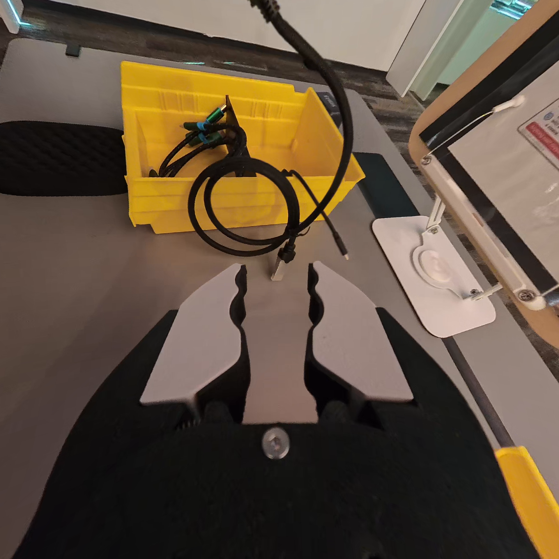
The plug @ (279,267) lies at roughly 31 cm from the camera.
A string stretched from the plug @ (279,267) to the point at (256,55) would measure 289 cm.
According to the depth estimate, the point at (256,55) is 225 cm from the camera.
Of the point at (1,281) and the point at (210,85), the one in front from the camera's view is the point at (1,281).
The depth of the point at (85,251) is 28 cm.
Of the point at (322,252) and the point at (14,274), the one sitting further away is the point at (322,252).
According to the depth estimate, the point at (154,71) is 31 cm from the camera.
